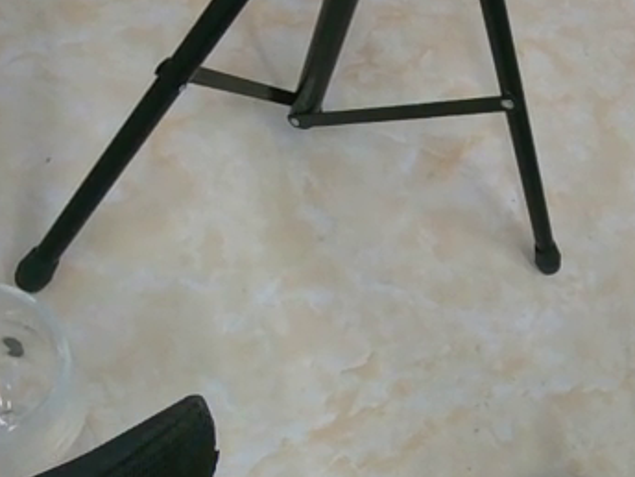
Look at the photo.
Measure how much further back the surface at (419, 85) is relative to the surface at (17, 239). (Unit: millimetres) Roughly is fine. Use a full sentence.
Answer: Depth-wise, the surface at (419, 85) exceeds the surface at (17, 239) by 116mm.
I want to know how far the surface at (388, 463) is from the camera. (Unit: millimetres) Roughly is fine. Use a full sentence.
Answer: The camera is separated from the surface at (388, 463) by 483mm.
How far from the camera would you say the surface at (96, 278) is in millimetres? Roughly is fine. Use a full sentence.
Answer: The range from the camera to the surface at (96, 278) is 501mm.
